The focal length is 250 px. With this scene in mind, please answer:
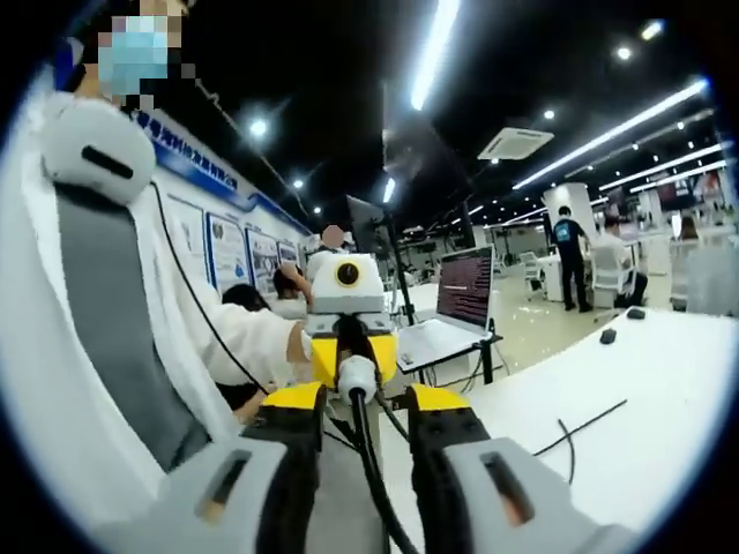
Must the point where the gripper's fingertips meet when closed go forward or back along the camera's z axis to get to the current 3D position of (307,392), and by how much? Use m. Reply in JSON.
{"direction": "back", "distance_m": 0.029}

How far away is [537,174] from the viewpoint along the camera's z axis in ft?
13.454

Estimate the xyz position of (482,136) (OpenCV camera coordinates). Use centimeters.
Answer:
(155.3, -197.2, 268.1)

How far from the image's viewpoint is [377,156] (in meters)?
3.510

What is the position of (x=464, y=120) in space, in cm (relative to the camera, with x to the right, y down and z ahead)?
(123.4, -206.1, 249.1)

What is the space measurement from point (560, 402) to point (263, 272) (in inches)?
123.44

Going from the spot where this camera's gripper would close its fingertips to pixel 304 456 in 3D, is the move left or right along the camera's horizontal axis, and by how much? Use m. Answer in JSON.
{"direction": "left", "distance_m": 0.024}

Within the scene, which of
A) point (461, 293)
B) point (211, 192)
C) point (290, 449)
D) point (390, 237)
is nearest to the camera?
point (290, 449)

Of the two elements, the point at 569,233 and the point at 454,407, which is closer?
the point at 454,407

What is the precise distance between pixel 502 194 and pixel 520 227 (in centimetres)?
93.1

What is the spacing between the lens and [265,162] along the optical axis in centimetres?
299.6

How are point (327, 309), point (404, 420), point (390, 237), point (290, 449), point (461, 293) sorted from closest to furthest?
1. point (290, 449)
2. point (327, 309)
3. point (404, 420)
4. point (461, 293)
5. point (390, 237)

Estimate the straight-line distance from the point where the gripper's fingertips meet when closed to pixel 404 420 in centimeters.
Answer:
51.6

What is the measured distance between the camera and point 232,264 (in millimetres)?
2242

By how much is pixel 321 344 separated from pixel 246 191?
347.1 centimetres

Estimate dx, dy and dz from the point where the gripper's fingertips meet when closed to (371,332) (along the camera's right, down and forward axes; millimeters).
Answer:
(-2, -15, 86)

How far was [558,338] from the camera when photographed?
2.210 m

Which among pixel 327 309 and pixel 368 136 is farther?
pixel 368 136

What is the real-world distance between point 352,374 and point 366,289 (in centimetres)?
14.3

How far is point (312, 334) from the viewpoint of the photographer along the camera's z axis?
21.0cm

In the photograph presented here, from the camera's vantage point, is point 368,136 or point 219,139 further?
point 368,136

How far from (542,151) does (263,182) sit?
5.112 meters

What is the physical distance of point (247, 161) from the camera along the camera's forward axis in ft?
9.321

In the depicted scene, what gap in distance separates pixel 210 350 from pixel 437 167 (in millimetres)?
623

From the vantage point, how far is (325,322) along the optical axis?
23.8cm

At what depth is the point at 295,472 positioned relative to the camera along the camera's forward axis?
52mm

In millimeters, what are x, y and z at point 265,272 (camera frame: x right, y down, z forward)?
(-1354, -91, 2977)
